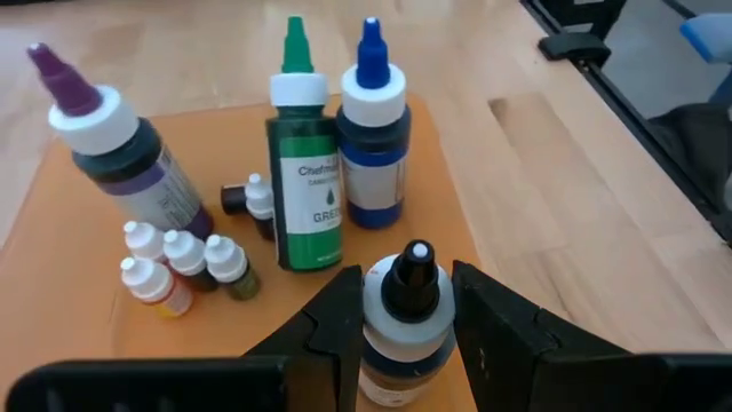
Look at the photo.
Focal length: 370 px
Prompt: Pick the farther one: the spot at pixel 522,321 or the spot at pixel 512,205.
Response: The spot at pixel 512,205.

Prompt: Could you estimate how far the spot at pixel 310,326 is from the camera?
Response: 68 mm.

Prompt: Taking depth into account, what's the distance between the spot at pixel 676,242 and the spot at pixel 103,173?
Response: 301 mm.

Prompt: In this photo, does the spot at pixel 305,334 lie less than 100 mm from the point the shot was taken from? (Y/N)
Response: Y.

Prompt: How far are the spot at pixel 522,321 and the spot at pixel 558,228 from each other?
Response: 176 mm.

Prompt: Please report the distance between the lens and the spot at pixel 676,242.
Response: 216 mm.

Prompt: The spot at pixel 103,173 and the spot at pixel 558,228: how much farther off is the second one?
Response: 69 mm.

